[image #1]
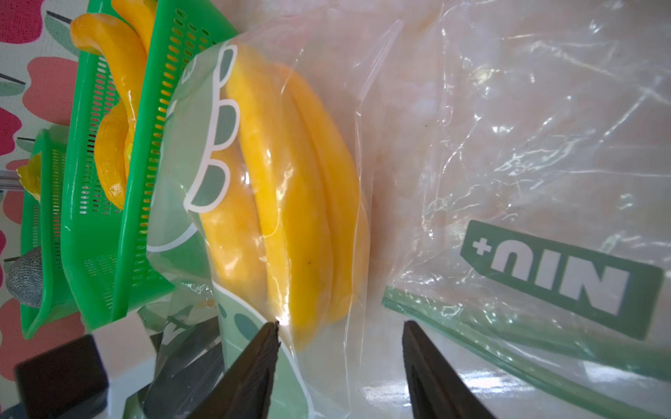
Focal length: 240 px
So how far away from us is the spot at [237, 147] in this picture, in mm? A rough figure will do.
117 millimeters
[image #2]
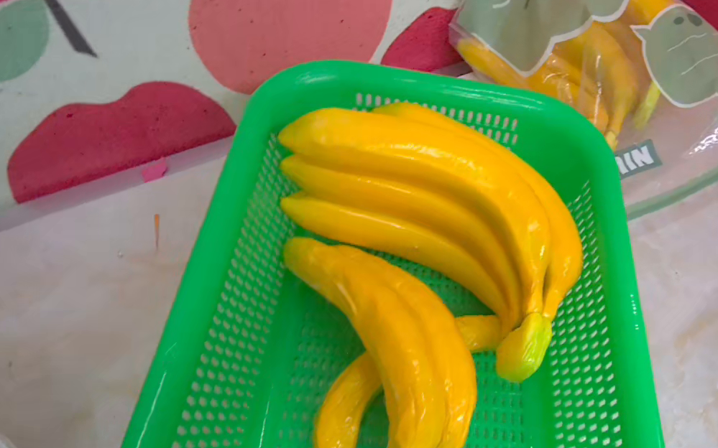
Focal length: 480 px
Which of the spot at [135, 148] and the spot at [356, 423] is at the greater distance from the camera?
the spot at [135, 148]
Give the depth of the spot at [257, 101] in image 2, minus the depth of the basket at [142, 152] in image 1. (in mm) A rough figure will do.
160 millimeters
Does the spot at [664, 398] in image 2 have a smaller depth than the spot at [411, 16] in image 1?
no
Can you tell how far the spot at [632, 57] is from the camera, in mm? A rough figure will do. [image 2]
428 millimeters
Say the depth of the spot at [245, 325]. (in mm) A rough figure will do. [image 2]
319 millimeters
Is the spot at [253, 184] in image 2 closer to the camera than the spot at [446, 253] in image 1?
no
